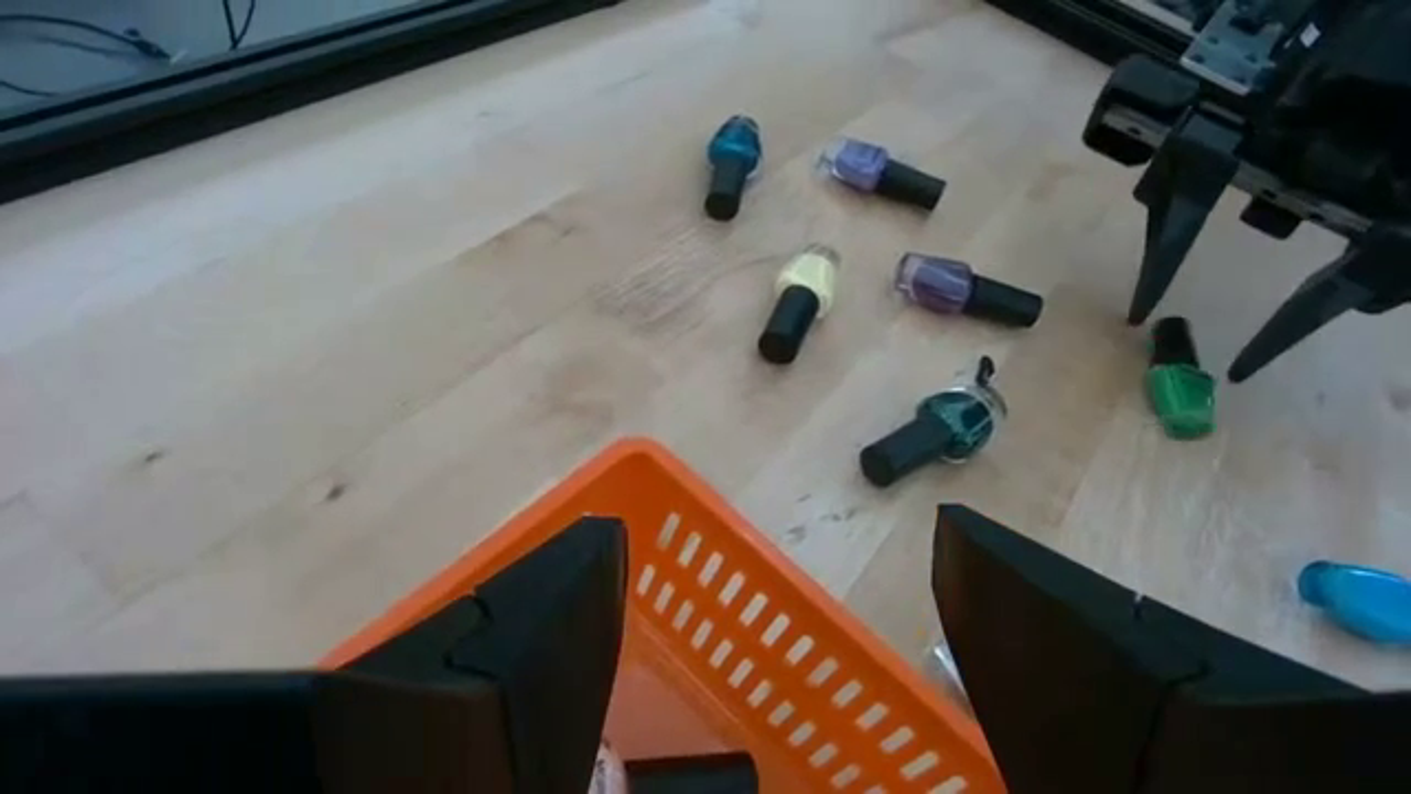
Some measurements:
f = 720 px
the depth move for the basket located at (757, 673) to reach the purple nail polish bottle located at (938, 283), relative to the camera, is farther
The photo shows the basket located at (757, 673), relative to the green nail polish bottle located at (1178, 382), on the left.
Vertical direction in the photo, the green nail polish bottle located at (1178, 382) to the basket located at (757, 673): down.
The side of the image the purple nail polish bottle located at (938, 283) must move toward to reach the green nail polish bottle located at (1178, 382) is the right.
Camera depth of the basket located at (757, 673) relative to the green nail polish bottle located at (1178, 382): closer.
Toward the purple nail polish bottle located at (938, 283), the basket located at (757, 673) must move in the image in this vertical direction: up.
